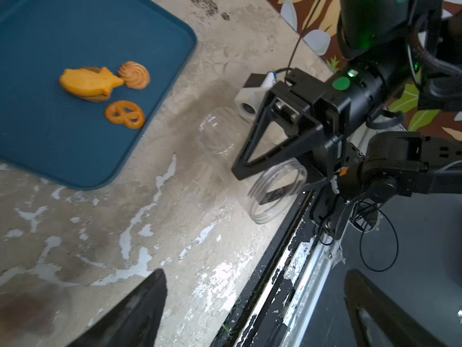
how much to move the arm left or right and up or down so it lines up with the blue tray at (46, 132)
Measure in millimetres. A rough figure will do. Answer in JSON. Use signs: + is right and down.
Answer: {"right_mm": -258, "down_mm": -21}
Estimate the gripper-frame move that brings the fingertips to the orange swirl at (133, 73). Measure in millimetres. A rough figure will do. Answer in JSON. Use signs: + is right and down and forward.
Answer: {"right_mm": -181, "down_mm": -80, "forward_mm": 255}
Is the pretzel at (117, 116) left or right of the gripper, and by how much? Measure in millimetres. A rough figure will do. Answer in JSON. Count right as positive.
Answer: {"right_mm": -195}
Up-down offset from the TCP line to the pretzel at (117, 116), per the wrist camera? Measure in millimetres. A rough figure will do. Answer in JSON. Use signs: + is down.
Answer: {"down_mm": -30}
Does the TCP fall short of the blue tray at (46, 132) after 70 millimeters along its heading? Answer in JSON.
Answer: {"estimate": true}
Robot, how far forward along the tool axis is the pretzel at (117, 116) from your fingertips? Measure in millimetres. A rough figure will do. Answer in JSON.
Answer: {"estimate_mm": 214}
